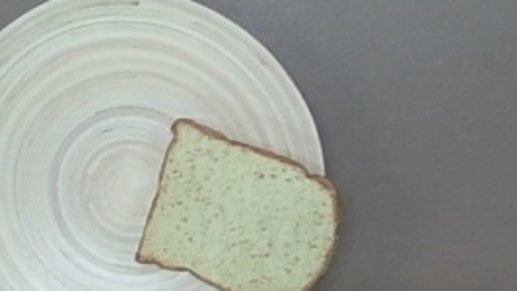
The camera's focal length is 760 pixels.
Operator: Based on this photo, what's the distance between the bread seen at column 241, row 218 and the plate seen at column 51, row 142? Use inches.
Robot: Around 6.4 inches
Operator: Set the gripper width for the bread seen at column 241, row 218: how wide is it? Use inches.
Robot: Around 5.5 inches
